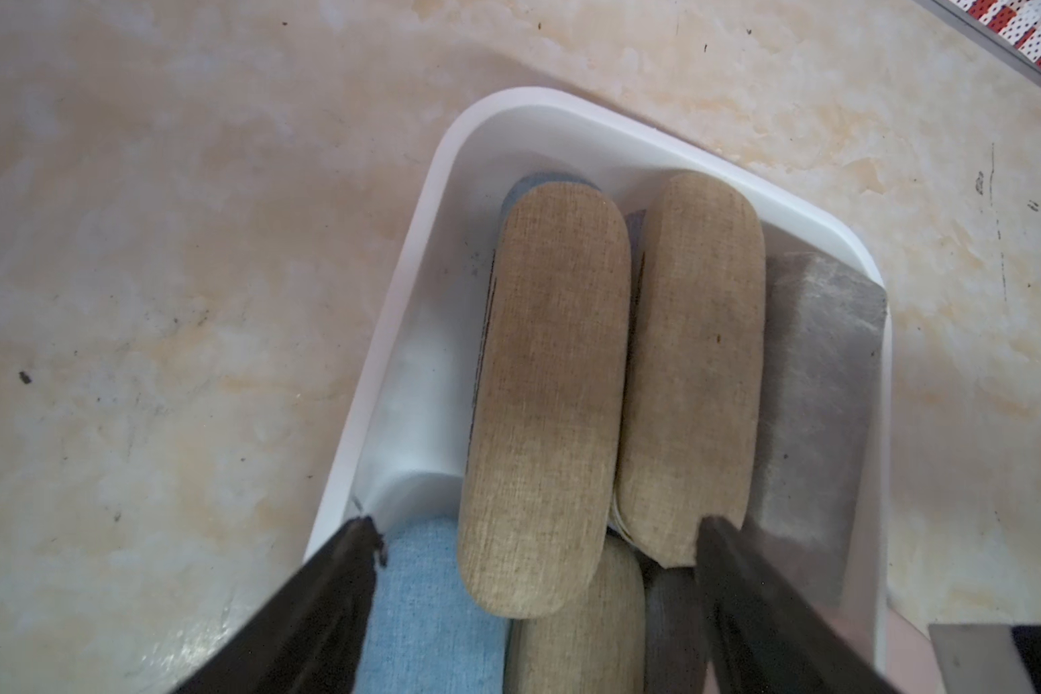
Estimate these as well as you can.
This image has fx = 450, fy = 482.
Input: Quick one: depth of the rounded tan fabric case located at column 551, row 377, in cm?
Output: I'd say 17.3 centimetres.
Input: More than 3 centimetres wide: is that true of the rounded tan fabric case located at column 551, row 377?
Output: yes
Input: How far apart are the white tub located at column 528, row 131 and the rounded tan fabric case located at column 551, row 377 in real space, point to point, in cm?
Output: My estimate is 10.6 centimetres.
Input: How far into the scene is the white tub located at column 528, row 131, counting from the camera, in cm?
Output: I'd say 20.9 centimetres.
